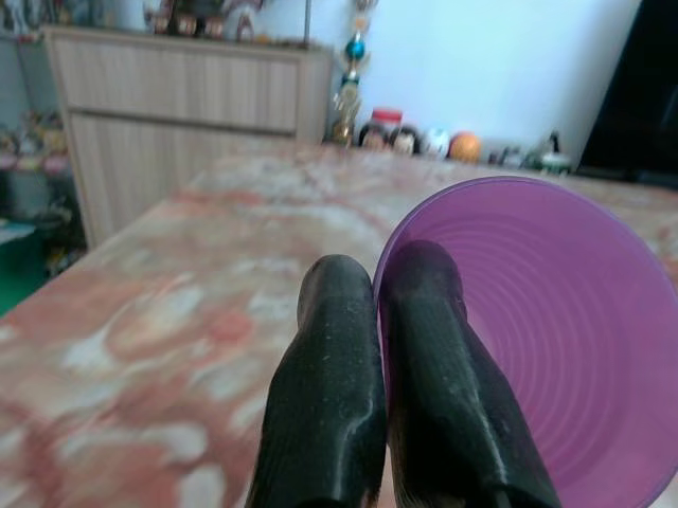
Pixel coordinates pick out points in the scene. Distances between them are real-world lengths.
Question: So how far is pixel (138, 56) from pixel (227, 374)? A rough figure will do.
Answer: 87 centimetres

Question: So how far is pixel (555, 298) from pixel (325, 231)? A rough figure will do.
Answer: 37 centimetres

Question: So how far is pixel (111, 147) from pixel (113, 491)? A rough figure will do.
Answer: 100 centimetres

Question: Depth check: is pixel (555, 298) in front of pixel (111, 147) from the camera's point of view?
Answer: yes

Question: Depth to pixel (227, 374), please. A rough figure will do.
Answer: 27 centimetres

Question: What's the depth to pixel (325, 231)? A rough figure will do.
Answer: 48 centimetres

